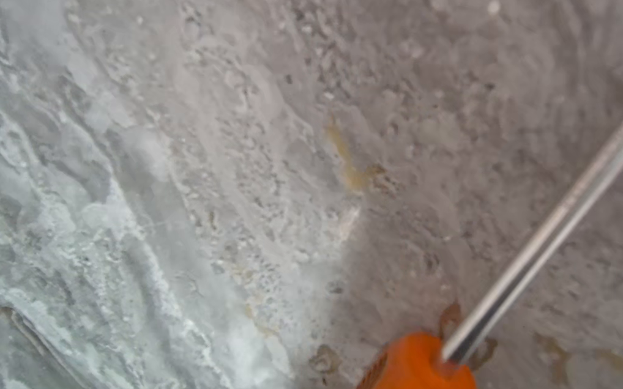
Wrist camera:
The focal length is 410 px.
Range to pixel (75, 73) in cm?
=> roughly 10.1 centimeters
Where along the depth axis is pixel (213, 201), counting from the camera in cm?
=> roughly 9.7 centimeters
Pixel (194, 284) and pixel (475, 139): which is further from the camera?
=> pixel (194, 284)
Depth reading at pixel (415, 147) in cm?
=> roughly 7.4 centimeters
